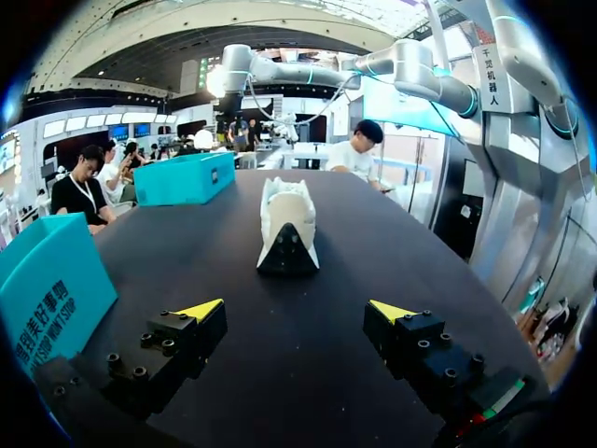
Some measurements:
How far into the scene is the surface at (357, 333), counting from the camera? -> Somewhere near 0.195 metres.
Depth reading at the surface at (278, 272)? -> It's about 0.278 metres away.
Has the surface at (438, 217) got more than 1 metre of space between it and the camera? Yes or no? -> Yes
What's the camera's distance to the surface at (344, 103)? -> 5.632 metres from the camera.
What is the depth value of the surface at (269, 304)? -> Around 0.235 metres.
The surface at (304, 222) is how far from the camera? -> Close to 0.259 metres.
